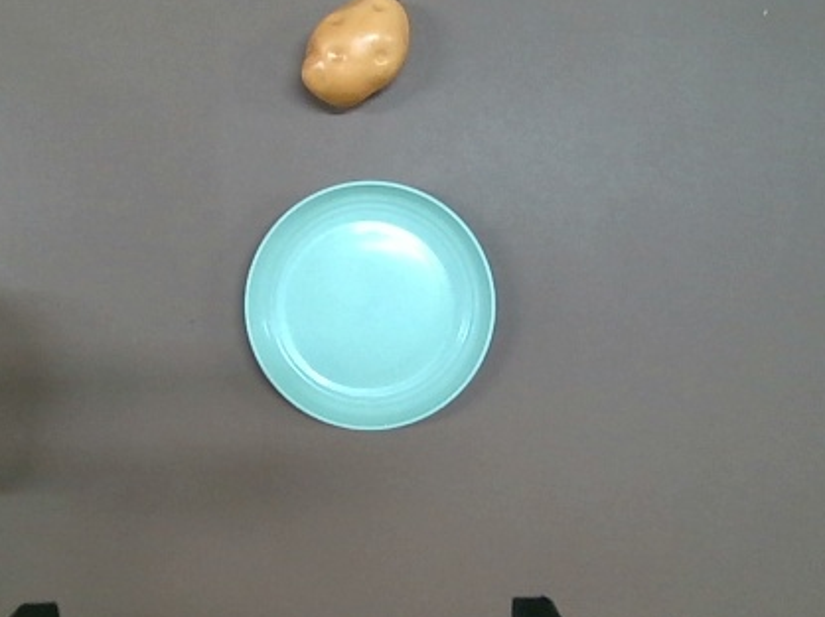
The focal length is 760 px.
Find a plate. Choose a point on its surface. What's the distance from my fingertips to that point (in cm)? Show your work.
Where the fingertips would meet: at (294, 591), depth: about 15.5 cm
Plate: at (370, 306), depth: about 61.4 cm
Forward = object depth - fingertip depth = 61.4 - 15.5 = 45.9 cm
Right of the fingertips: about 3.2 cm
Down from the fingertips: about -7.3 cm
Straight-line distance = sqrt(forward^2 + right^2 + down^2) = sqrt(45.9^2 + 3.2^2 + (-7.3)^2) = 46.6 cm
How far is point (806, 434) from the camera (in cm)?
62.3
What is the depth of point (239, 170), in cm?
61.6
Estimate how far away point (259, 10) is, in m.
0.601
